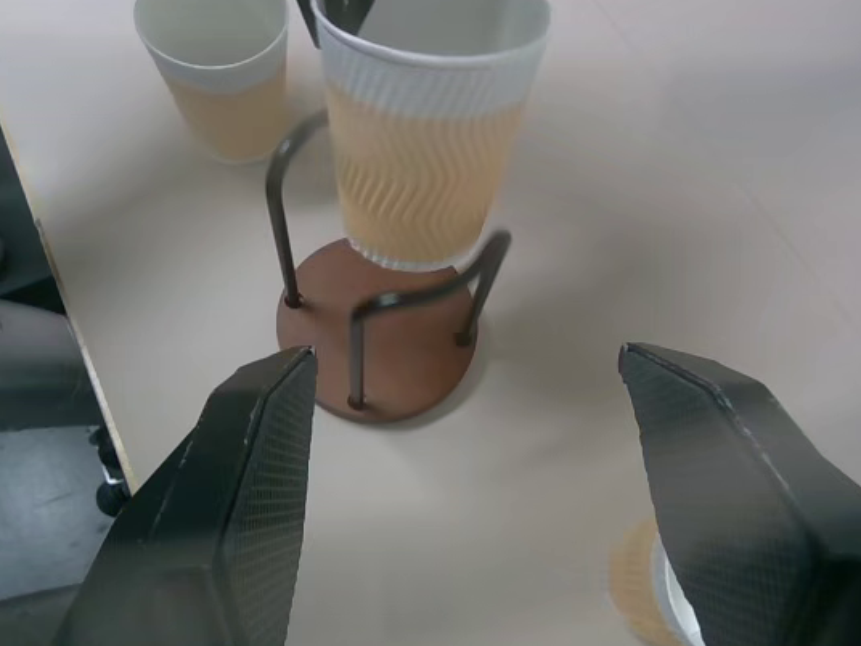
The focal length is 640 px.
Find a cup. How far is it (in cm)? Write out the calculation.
Pixel: (209, 16)
Endpoints: (169, 88), (287, 25)
Apparent span = sqrt((287 - 169)^2 + (88 - 25)^2) = 134 px
Actual span ≈ 6.9 cm
Distance from the camera = focal length * actual span / apparent span = 640 * 6.9 / 134 = 33.0 cm
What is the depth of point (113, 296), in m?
0.33
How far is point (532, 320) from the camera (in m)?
0.35
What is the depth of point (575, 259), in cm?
36.9
